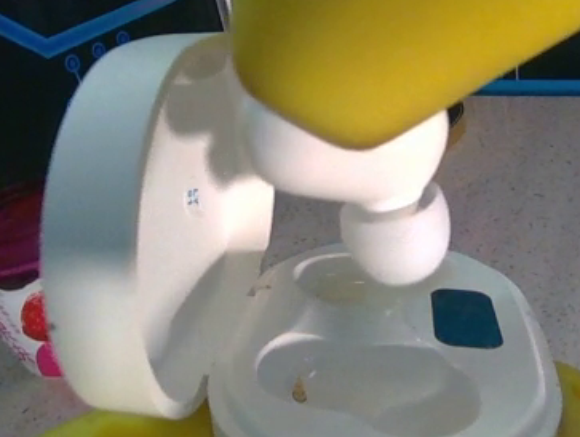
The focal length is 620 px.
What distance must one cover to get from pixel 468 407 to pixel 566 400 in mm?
15

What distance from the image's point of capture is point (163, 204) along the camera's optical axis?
0.250ft

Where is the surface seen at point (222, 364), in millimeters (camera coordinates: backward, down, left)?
(-71, 16, 7)

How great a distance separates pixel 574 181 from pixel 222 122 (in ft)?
1.529

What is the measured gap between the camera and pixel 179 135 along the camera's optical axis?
0.256 ft

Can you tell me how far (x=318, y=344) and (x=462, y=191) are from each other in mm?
468

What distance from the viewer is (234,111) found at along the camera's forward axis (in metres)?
0.093

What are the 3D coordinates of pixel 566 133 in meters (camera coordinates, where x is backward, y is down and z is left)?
(-0.558, -0.080, -0.261)

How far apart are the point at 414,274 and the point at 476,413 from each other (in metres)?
0.028

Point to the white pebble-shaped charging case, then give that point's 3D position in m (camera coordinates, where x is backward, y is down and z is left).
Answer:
[393,407], at (-0.065, 0.019, -0.011)

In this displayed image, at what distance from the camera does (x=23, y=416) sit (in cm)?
41.6

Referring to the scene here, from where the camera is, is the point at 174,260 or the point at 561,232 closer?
the point at 174,260

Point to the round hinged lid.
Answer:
(138,239)

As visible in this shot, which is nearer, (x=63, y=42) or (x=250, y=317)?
(x=250, y=317)

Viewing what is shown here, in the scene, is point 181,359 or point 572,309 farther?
point 572,309

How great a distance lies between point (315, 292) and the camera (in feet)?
0.275

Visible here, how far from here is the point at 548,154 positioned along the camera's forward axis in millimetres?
534

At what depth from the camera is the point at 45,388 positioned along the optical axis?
434mm

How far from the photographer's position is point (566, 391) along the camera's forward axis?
0.072 m
